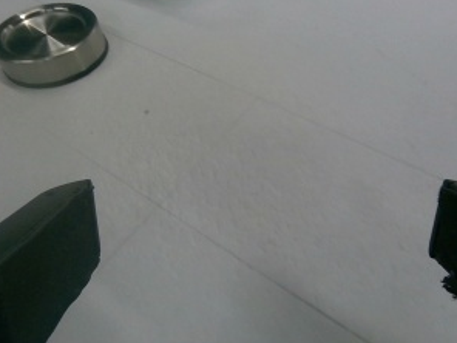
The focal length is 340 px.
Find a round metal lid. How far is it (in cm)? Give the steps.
Pixel: (50, 44)
Edge pixels: (1, 64), (98, 25)
Size in pixels = √((98 - 1)² + (64 - 25)²) = 105 px
True size ≈ 6.6 cm
Depth = focal length × true size / size in pixels = 340 × 6.6 / 105 = 21.4 cm
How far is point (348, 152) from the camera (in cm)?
18.3
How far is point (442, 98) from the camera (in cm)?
20.4
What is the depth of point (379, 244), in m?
0.151
